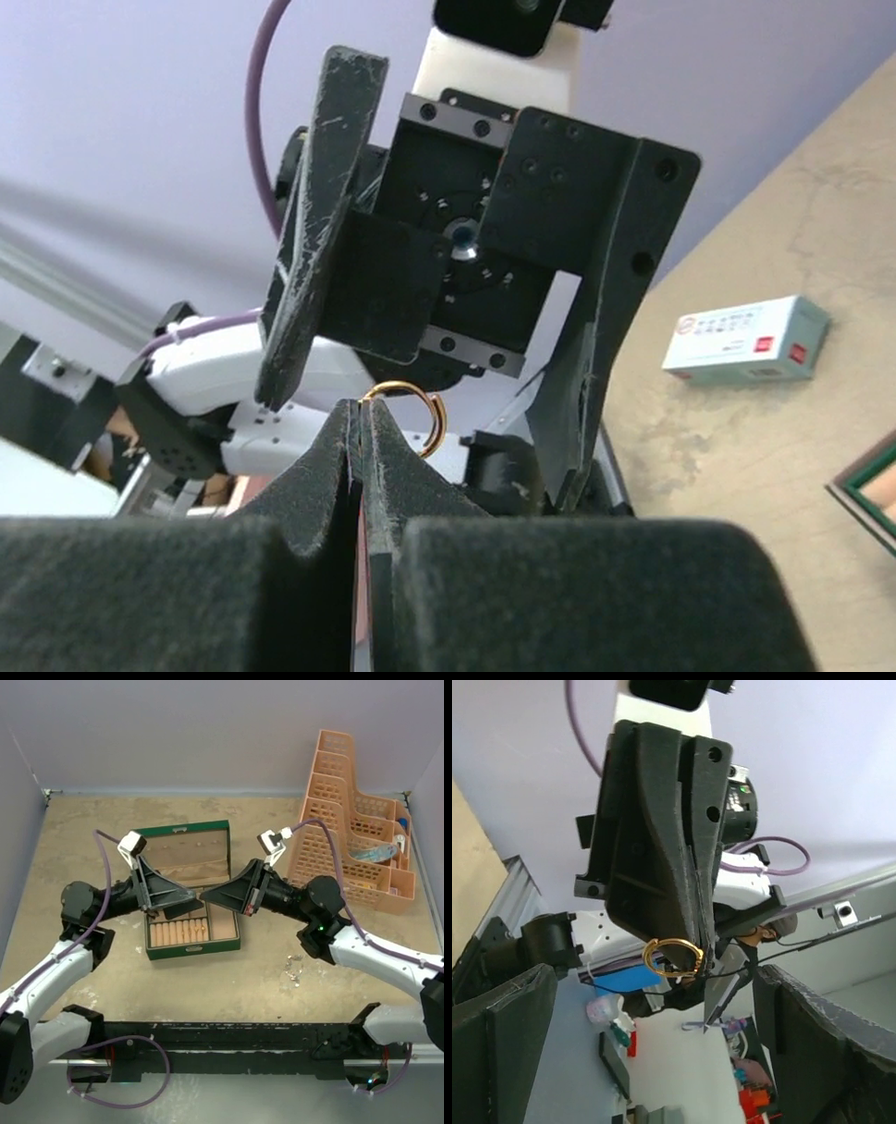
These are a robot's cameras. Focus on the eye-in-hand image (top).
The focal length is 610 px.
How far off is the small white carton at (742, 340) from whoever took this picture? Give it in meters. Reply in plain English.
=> The z-distance from the camera to the small white carton at (742, 340) is 0.459 m.
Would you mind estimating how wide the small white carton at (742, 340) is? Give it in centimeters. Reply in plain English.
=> To fit around the small white carton at (742, 340), the fingers should spread 6.1 cm.
